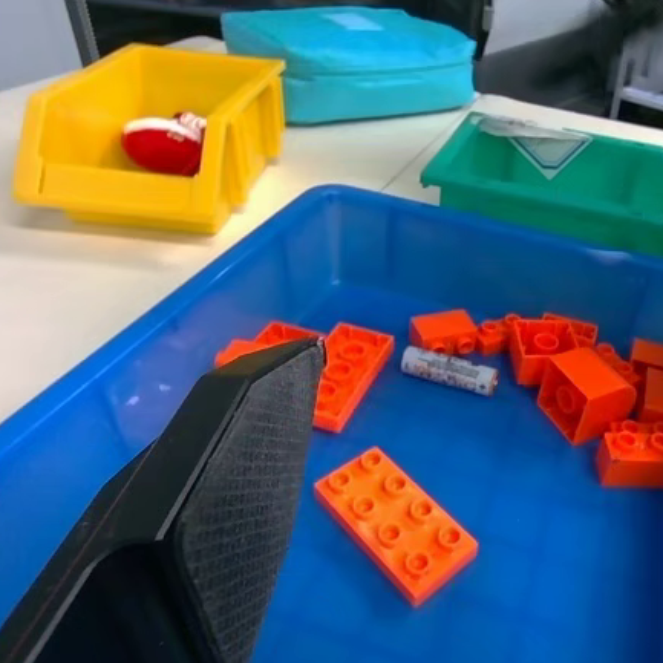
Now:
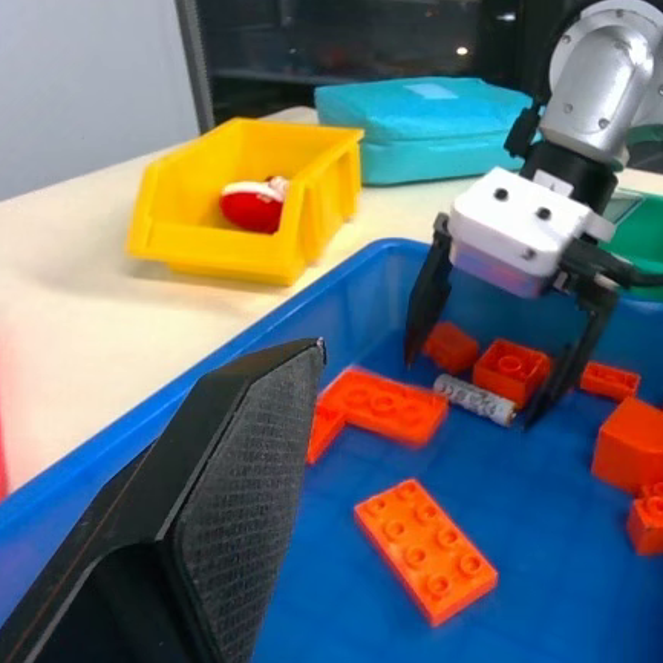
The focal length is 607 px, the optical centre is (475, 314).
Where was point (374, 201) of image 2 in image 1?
[298, 141]
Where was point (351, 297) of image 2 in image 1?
[290, 250]
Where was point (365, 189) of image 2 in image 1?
[288, 127]
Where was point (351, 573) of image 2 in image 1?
[318, 555]
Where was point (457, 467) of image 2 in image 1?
[420, 432]
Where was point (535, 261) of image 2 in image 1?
moved
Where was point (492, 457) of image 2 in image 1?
[456, 418]
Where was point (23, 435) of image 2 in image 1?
out of view
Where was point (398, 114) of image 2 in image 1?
[321, 44]
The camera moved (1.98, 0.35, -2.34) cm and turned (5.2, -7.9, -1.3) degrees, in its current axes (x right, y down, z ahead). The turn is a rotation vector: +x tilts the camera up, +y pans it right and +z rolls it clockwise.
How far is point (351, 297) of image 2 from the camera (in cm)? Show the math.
Match in image 1: (290, 250)
Lens distortion: small
With the camera's turn undone = (290, 250) rotated by (-5.2, 7.9, 1.3) degrees = (380, 303)
Shift in x = 380 - 351 = 29 px
Pixels from centre = 380 - 475 = -95 px
Depth = (focal length * move right - pixels from centre * move ahead) / shift = (607 * 1.98 - (-95) * (-2.34)) / 29 = (1201.86 - 222.3) / 29 = 979.56 / 29 = 33.8 cm
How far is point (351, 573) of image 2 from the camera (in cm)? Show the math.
Match in image 1: (318, 555)
Lens distortion: small
With the camera's turn undone = (318, 555) rotated by (-5.2, 7.9, 1.3) degrees = (394, 611)
Shift in x = 394 - 351 = 43 px
Pixels from centre = 394 - 475 = -81 px
Depth = (focal length * move right - pixels from centre * move ahead) / shift = (607 * 1.98 - (-81) * (-2.34)) / 43 = (1201.86 - 189.54) / 43 = 1012.32 / 43 = 23.5 cm
